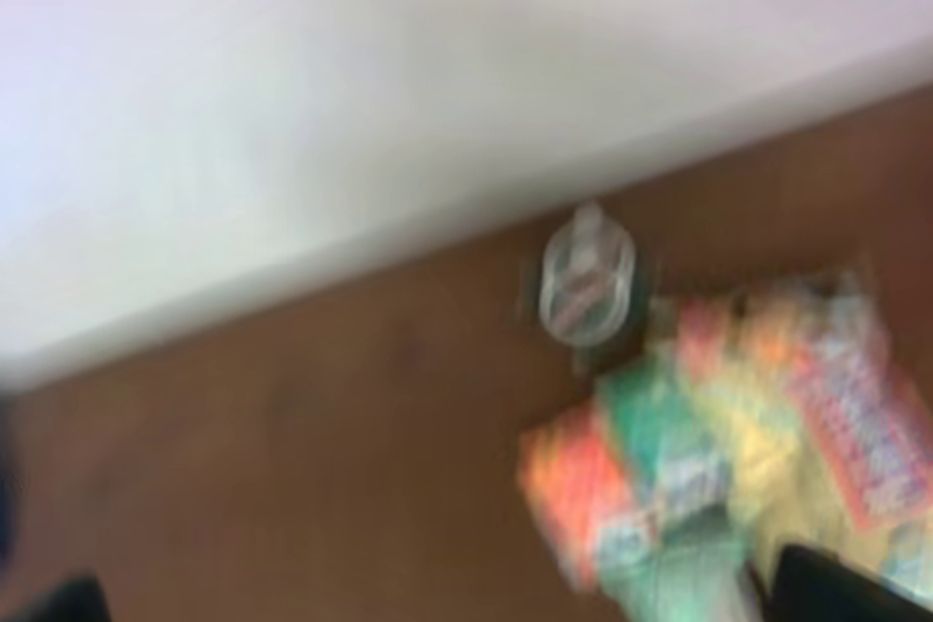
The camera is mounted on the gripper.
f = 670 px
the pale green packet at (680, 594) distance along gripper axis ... 7.6 inches.
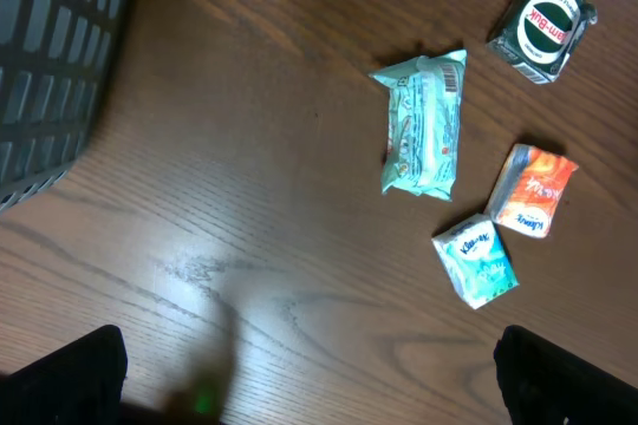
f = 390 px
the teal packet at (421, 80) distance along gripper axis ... 9.7 inches.
